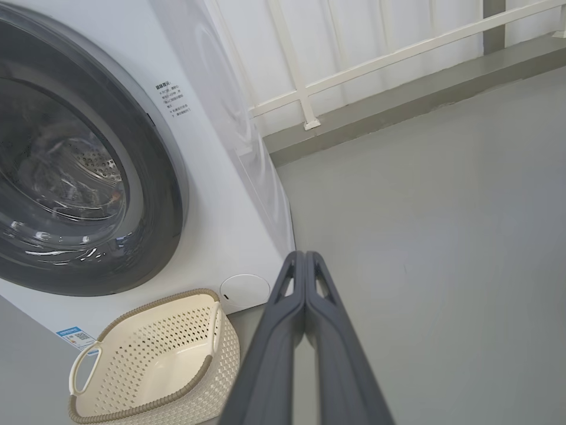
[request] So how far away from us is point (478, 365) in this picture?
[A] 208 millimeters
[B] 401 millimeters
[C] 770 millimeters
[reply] B
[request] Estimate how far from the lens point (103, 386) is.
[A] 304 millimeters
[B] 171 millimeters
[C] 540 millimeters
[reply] C
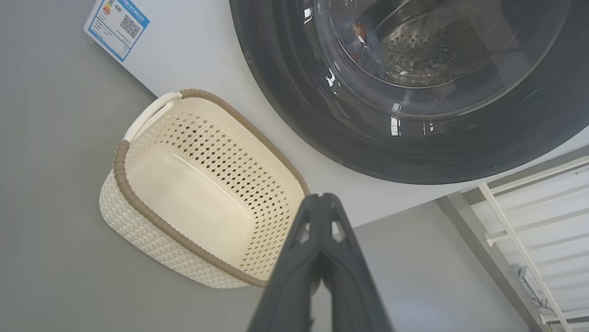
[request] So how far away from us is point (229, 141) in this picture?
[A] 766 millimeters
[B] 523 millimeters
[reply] B
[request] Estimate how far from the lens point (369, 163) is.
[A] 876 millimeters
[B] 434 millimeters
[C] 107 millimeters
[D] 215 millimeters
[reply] B
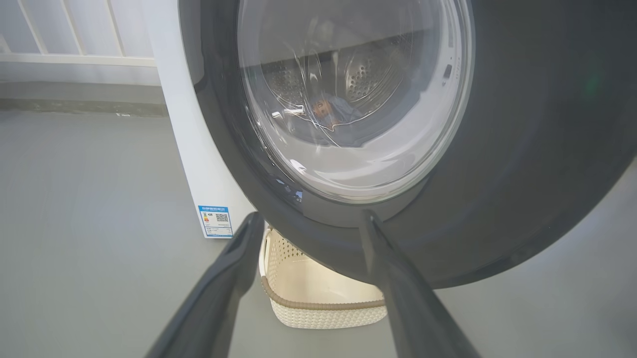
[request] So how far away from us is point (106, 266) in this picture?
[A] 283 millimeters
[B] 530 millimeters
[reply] B
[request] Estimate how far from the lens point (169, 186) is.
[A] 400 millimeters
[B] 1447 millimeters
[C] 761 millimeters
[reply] C
